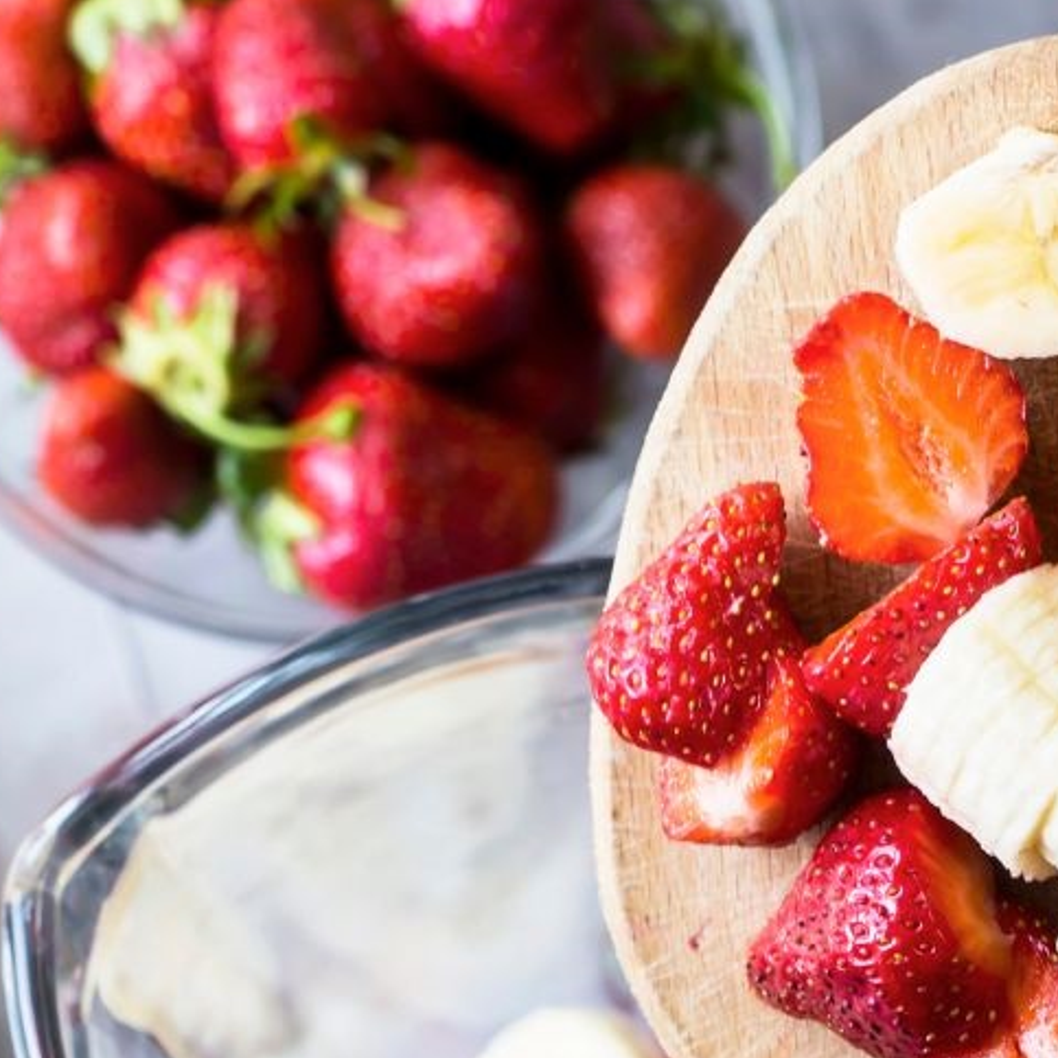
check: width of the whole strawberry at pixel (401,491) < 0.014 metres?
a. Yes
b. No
b
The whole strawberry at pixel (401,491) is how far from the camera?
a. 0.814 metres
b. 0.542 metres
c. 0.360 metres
b
